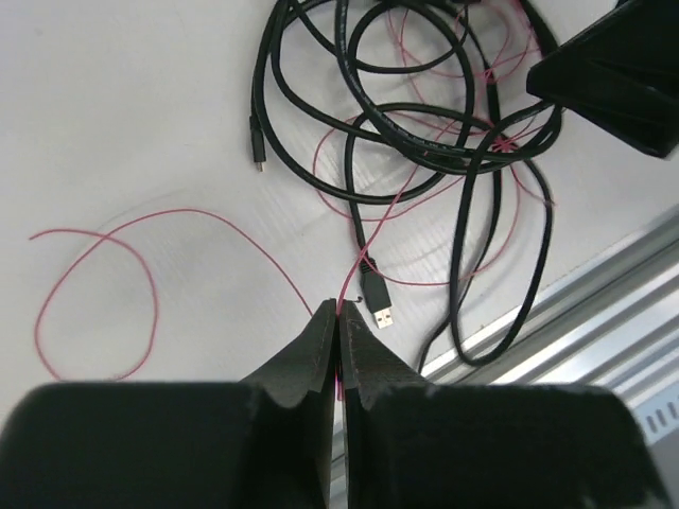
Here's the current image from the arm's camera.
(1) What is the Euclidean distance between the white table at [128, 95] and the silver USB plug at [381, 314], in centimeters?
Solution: About 21.4 centimeters
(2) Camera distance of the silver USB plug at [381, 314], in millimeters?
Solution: About 293 millimeters
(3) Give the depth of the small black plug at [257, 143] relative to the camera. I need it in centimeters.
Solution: About 25.8 centimeters
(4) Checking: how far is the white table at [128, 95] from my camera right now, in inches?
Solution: About 10.0 inches
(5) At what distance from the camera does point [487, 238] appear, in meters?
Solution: About 0.290 meters
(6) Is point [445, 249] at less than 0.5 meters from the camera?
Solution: Yes
